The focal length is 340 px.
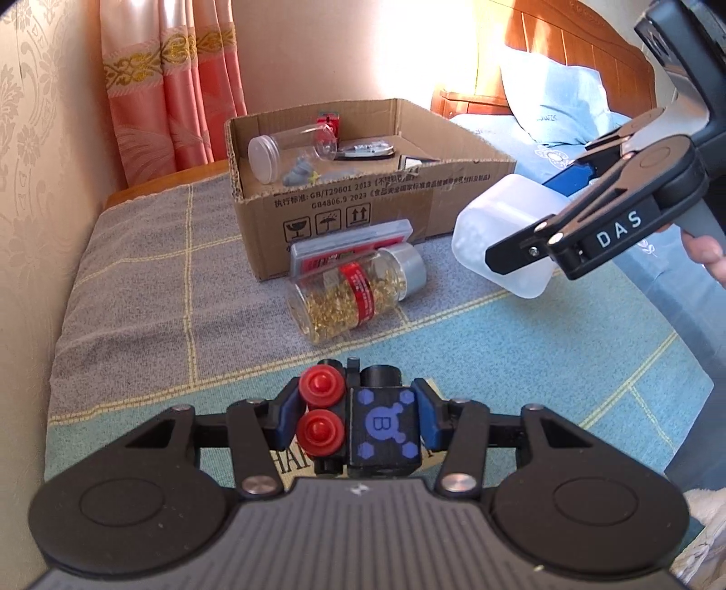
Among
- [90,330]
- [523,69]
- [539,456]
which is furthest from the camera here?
[523,69]

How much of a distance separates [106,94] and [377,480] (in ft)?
2.040

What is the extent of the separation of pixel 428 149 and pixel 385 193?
0.213m

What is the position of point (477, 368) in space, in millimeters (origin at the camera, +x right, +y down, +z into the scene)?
(79, 43, 215)

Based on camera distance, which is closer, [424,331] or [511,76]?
[424,331]

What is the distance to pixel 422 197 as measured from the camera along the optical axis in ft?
0.858

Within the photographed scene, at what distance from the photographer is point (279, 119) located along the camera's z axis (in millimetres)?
386

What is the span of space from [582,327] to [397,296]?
0.165m

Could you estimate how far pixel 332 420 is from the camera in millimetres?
116

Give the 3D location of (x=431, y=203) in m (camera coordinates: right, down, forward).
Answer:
(0.061, -0.085, 0.270)

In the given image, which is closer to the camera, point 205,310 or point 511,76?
point 205,310

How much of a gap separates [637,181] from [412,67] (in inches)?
48.24

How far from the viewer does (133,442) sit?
0.068 metres

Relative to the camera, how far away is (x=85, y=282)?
9.83 inches

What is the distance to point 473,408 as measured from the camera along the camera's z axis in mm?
94

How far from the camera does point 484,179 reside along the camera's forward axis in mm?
271

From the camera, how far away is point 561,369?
0.213 metres

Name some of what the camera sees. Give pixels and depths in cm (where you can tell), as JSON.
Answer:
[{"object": "flat red-and-clear case", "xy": [349, 245]}, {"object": "container", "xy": [499, 236]}, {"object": "red label", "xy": [361, 297], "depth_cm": 20.7}, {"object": "cardboard box", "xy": [408, 190], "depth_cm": 25.1}]
